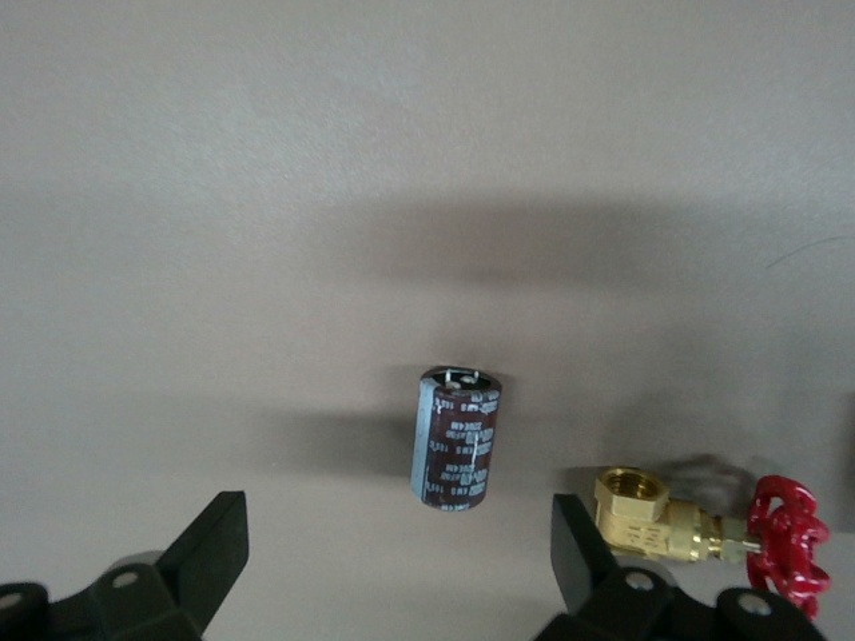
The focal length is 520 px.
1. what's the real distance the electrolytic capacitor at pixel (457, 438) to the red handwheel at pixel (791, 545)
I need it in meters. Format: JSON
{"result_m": 0.115}
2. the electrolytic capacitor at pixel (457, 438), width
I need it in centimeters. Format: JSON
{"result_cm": 2.8}
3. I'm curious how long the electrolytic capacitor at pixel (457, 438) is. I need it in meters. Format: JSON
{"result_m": 0.053}
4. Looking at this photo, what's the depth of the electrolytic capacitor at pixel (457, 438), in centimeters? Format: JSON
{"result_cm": 18.2}
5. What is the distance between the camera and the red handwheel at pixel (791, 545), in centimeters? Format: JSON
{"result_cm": 16.8}
